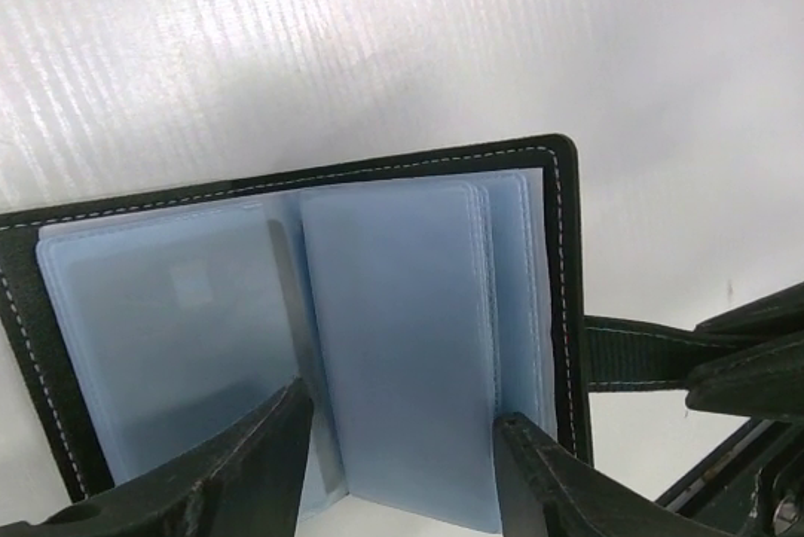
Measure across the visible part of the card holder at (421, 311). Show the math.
Physical size ≈ 12.9 cm
Opposite edges: (35, 400), (578, 325)
Size in pixels = sqrt((578 - 35)^2 + (400 - 325)^2) = 548 px
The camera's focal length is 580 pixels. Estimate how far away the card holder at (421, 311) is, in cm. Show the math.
Depth = focal length * physical size / size in pixels = 580 * 12.9 / 548 = 13.7 cm
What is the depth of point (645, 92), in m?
0.234
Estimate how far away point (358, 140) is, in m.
0.172
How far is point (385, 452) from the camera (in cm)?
17.0
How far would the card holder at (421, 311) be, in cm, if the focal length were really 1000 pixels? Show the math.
Depth = focal length * physical size / size in pixels = 1000 * 12.9 / 548 = 23.5 cm
